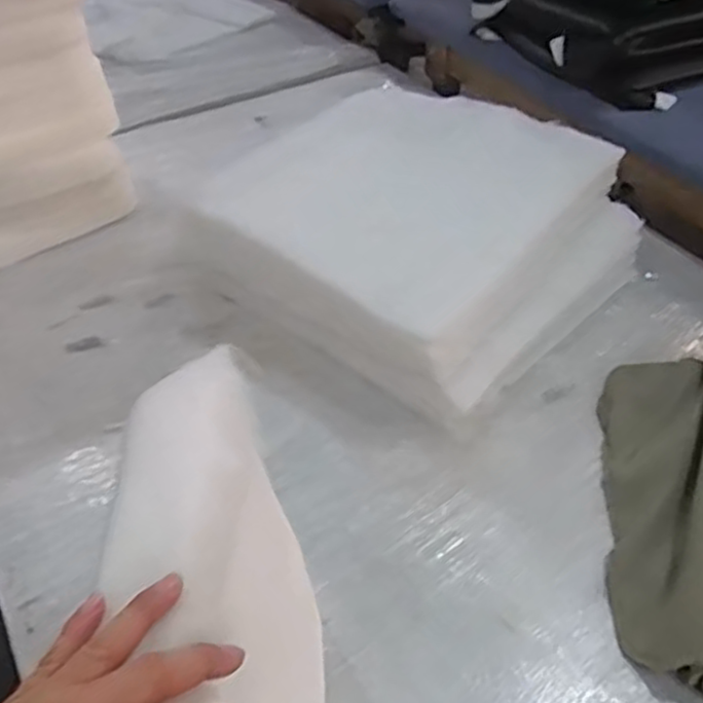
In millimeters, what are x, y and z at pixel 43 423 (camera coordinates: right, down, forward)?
(-433, 102, 1039)

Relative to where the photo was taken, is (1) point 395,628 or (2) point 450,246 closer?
(1) point 395,628

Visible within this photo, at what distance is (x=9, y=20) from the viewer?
1.091m

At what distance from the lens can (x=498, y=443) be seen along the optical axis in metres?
0.988

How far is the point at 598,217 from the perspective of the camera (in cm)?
116.4

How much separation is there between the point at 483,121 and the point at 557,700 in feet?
2.863

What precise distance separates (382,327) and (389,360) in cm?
4.6

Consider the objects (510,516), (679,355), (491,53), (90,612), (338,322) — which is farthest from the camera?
(491,53)

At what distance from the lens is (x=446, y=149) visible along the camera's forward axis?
45.21 inches

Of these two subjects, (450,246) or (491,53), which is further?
(491,53)

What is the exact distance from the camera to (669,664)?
0.749 metres

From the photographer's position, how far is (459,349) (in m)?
0.963

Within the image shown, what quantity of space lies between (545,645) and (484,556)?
0.120 meters

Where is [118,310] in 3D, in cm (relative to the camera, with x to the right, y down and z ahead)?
(-38.1, -6.7, 121.1)

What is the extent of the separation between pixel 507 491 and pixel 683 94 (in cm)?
94.1

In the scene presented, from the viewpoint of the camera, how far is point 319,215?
1.086m

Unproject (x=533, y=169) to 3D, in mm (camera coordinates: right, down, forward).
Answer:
(282, -282, 1142)

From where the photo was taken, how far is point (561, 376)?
107.7 cm

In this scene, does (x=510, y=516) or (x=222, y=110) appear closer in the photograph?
(x=510, y=516)

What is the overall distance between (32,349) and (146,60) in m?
1.021

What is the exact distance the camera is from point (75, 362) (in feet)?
3.704

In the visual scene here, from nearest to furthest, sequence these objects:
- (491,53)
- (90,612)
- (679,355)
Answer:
(90,612) → (679,355) → (491,53)

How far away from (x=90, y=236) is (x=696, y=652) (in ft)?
3.772
